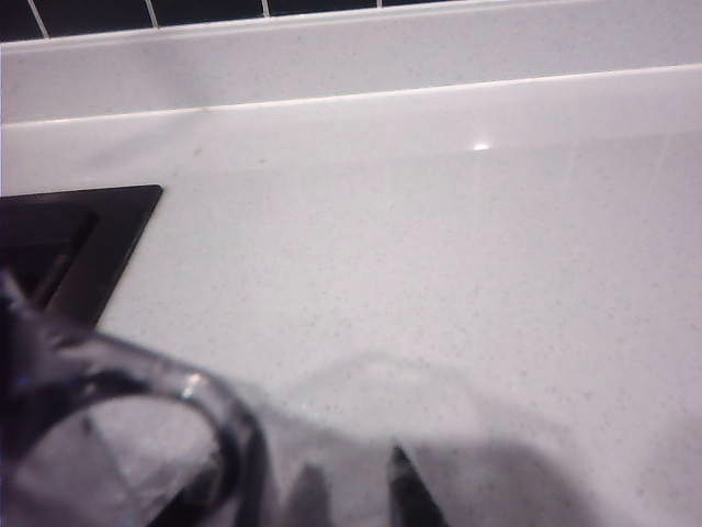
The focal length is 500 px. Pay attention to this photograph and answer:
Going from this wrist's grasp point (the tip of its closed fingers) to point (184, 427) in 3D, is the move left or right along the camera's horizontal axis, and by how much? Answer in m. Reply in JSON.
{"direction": "left", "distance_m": 0.049}

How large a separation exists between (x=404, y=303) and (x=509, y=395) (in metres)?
0.056

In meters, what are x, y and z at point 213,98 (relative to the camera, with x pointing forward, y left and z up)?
(0.364, 0.105, 0.119)

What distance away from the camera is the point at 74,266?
0.760ft

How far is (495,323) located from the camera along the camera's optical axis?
191 mm

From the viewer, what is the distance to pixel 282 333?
19.5cm

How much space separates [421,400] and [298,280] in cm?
8.0

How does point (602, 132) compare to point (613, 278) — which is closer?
point (613, 278)

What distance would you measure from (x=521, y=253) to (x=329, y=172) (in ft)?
0.400

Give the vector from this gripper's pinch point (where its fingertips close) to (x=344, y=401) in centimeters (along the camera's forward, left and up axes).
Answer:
(7.4, -0.5, -1.0)

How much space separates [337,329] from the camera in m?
0.195

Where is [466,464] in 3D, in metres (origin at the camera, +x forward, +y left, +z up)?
(0.149, -0.033, -0.061)

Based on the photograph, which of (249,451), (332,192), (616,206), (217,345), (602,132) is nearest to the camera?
(249,451)

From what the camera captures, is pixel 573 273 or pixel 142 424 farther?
pixel 573 273

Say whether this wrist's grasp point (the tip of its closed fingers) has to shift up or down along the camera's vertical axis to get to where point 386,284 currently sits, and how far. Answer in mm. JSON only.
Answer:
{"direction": "up", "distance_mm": 27}

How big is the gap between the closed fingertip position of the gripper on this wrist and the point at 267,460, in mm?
67

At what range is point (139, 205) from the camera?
269 mm

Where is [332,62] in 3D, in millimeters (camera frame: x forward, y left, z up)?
(350, 17, 140)

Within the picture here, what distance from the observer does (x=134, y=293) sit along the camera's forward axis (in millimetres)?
220

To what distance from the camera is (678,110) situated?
12.39 inches

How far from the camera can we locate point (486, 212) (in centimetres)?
24.7

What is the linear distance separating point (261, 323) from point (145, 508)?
0.075m

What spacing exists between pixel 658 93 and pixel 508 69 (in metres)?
0.100

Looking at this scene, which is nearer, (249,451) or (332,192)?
(249,451)

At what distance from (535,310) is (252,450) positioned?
0.116 m

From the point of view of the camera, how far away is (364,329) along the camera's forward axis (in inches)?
7.63

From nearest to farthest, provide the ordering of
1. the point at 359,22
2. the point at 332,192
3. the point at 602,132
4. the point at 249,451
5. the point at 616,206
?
the point at 249,451 < the point at 616,206 < the point at 332,192 < the point at 602,132 < the point at 359,22
